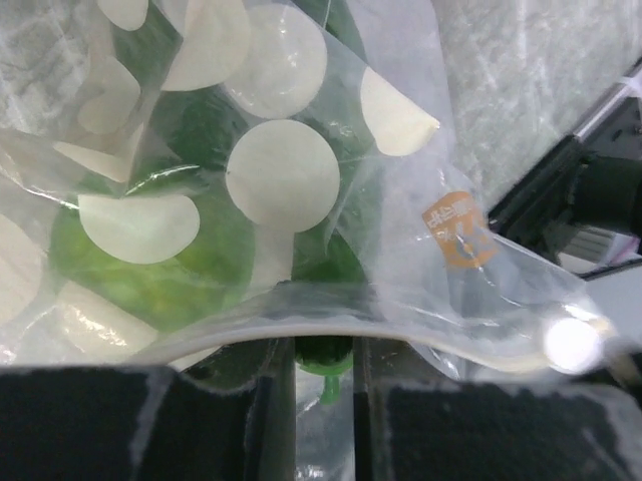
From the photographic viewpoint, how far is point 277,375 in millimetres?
77

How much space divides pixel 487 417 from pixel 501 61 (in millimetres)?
339

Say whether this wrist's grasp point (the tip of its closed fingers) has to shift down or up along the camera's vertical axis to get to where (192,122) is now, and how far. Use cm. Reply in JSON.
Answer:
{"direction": "up", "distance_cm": 7.5}

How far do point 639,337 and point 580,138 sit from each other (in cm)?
32.6

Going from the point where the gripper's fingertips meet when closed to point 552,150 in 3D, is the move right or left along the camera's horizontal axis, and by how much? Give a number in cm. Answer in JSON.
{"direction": "right", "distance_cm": 19.6}

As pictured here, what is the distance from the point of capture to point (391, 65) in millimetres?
276

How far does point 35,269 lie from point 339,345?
0.170 m

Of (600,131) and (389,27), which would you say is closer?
(389,27)

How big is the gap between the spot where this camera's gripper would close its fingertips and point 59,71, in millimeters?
163

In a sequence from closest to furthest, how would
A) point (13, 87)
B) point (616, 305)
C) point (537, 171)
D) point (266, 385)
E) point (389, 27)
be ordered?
point (266, 385)
point (13, 87)
point (389, 27)
point (537, 171)
point (616, 305)

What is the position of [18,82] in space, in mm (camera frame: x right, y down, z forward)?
(-132, -69, 198)

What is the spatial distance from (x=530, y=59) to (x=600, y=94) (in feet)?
0.336

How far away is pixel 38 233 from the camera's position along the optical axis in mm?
209

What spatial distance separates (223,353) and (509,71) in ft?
1.043

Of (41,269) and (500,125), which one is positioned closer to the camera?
(41,269)

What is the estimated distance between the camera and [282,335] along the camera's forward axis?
97mm

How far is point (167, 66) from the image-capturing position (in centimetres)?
21.5

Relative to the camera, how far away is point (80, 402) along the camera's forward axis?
0.110 feet

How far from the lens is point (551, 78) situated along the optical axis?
339 mm

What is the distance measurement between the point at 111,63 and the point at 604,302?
0.510 meters

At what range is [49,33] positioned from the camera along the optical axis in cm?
19.7

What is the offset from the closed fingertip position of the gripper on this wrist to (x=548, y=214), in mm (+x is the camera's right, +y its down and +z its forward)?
(193, -41, 213)

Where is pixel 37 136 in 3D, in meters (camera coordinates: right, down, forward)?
(-0.129, -0.047, 0.205)

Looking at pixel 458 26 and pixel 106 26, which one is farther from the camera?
pixel 458 26

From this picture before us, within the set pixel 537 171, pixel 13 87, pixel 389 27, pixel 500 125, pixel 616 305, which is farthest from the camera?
pixel 616 305

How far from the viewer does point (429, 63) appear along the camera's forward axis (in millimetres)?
286

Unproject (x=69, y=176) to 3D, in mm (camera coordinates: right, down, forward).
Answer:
(-115, -29, 207)
